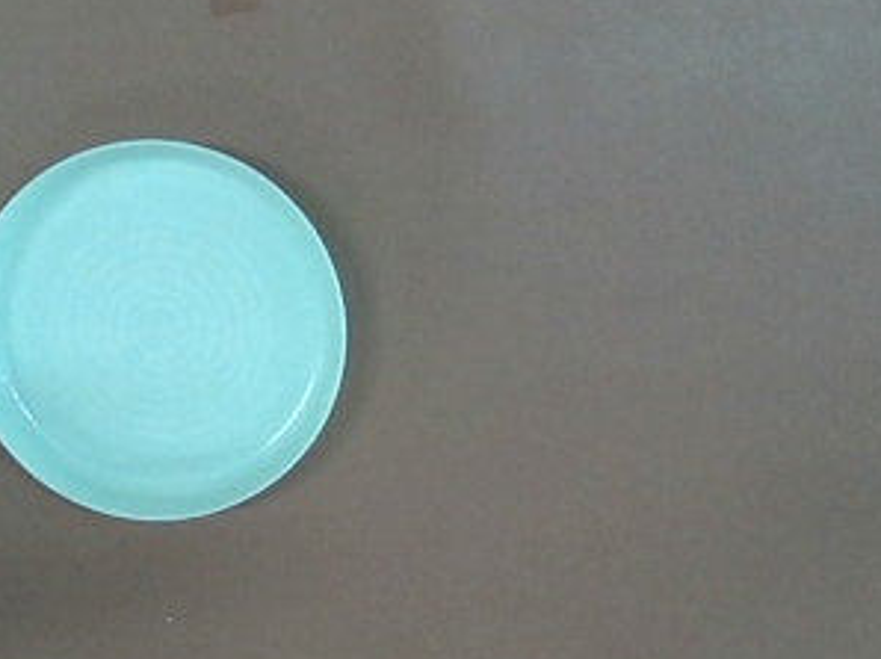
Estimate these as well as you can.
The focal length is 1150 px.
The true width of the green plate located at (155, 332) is nineteen centimetres.
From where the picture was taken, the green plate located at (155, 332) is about fifty-six centimetres away.
